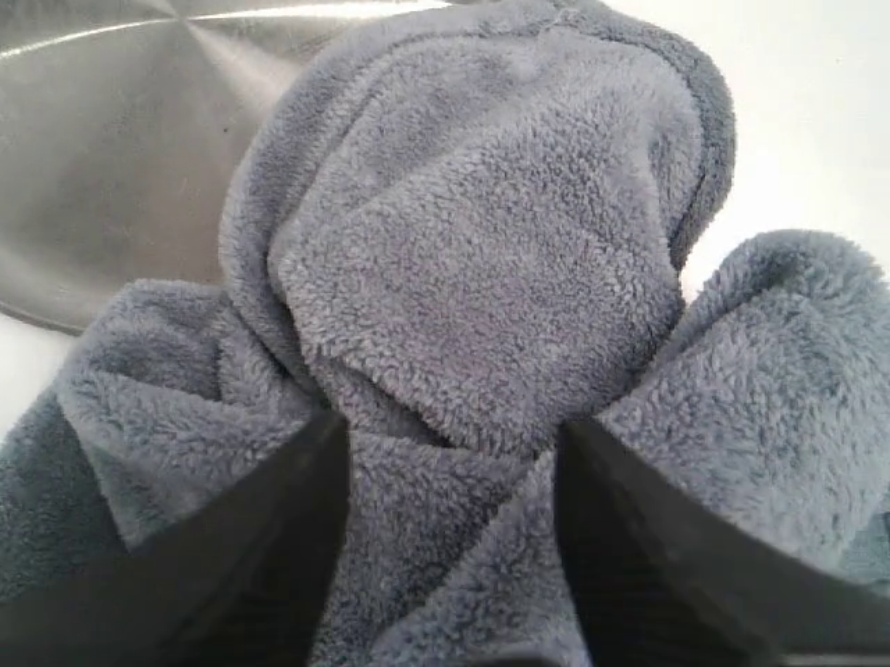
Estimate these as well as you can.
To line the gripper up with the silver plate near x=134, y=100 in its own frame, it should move 12.0 centimetres to the left and 5.4 centimetres up.
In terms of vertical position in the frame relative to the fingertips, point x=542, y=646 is further down.
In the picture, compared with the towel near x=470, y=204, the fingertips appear lower.
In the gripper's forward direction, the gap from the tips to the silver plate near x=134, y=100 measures 18.0 centimetres.
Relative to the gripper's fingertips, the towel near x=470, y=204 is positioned 0.6 centimetres to the right, 3.5 centimetres up and 8.0 centimetres forward.
